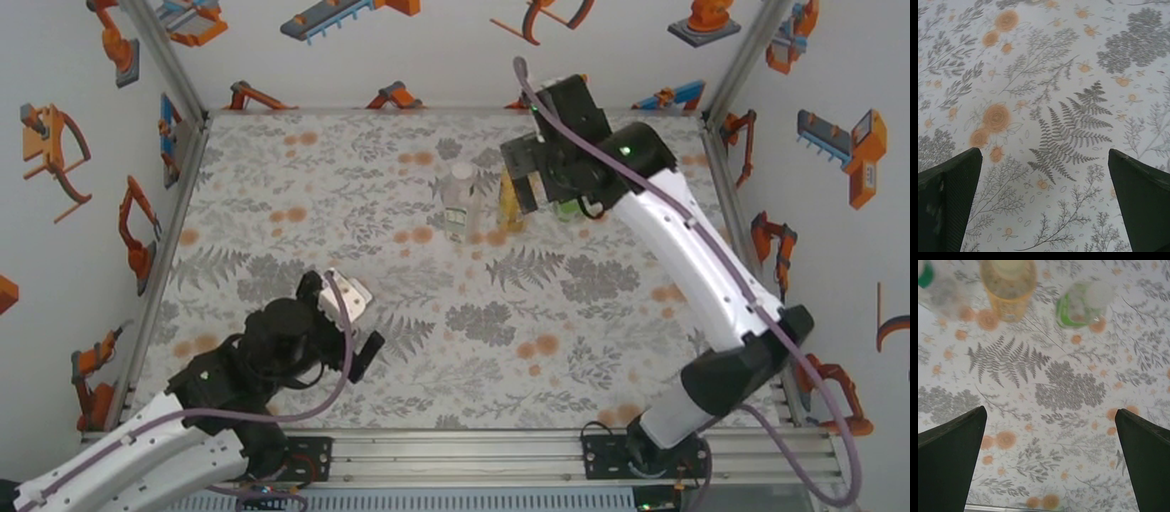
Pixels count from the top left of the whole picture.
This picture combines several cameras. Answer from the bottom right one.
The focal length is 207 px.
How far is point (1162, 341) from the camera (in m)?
0.47
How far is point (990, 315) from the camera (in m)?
0.38
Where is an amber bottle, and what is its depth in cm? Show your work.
Position in the image: (1008, 297)
Endpoints: (986, 291), (1033, 291)
Size in pixels = 1033 - 986 = 47 px
Real size ≈ 5.2 cm
Distance = focal length · real size / size in pixels = 207 · 5.2 / 47 = 22.9 cm
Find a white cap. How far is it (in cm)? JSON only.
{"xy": [1096, 294], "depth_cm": 26.4}
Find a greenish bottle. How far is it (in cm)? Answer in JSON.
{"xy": [1075, 307], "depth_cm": 30.1}
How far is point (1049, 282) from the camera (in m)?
0.40
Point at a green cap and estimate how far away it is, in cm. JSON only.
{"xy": [923, 275], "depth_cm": 20.9}
